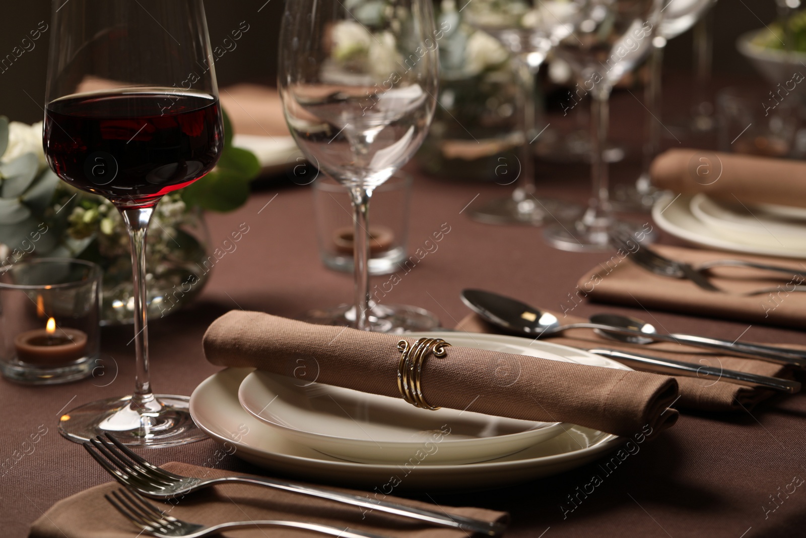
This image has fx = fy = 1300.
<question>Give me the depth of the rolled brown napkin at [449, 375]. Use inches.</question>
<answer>Around 26.4 inches</answer>
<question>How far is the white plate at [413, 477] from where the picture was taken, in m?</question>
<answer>Around 0.618 metres</answer>
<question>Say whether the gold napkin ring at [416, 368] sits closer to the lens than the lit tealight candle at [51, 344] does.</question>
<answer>Yes</answer>
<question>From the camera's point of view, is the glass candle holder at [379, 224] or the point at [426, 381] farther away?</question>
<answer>The glass candle holder at [379, 224]</answer>
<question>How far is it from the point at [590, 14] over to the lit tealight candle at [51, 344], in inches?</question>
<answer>Around 20.6 inches</answer>
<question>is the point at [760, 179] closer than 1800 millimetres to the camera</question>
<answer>Yes</answer>
